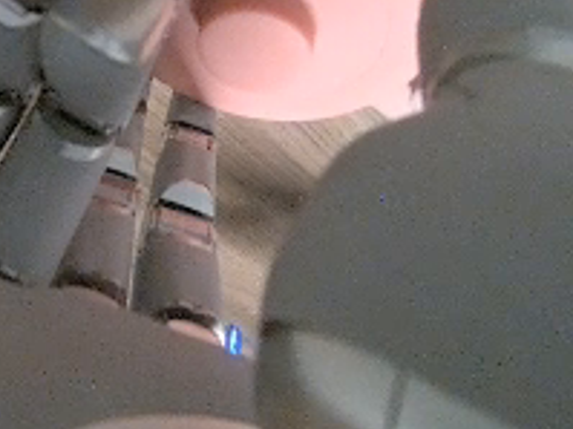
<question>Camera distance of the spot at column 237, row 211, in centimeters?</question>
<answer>42.4 centimeters, roughly.</answer>
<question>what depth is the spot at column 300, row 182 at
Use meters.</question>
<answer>Roughly 0.373 meters from the viewpoint.</answer>
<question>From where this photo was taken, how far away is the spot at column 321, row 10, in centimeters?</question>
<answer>The camera is 13.1 centimeters from the spot at column 321, row 10.</answer>
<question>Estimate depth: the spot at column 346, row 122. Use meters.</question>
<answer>0.302 meters, roughly.</answer>
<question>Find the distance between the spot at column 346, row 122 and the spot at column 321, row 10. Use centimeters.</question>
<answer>17.2 centimeters</answer>
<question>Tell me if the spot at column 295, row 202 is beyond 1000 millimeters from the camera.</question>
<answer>no</answer>
